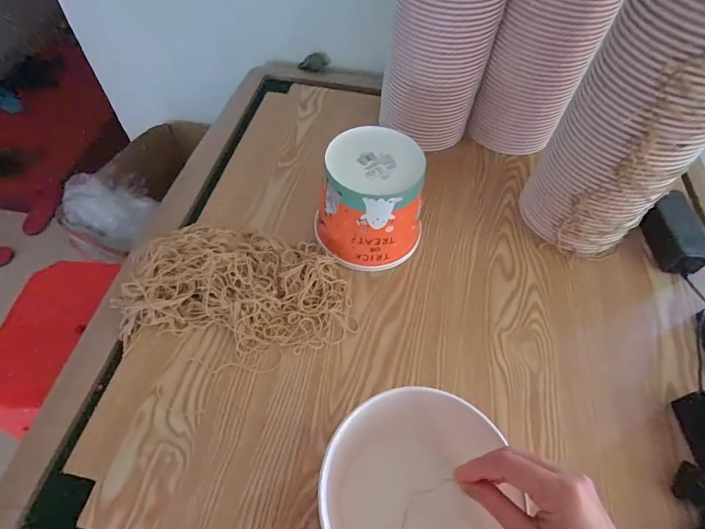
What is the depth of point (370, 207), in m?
0.50
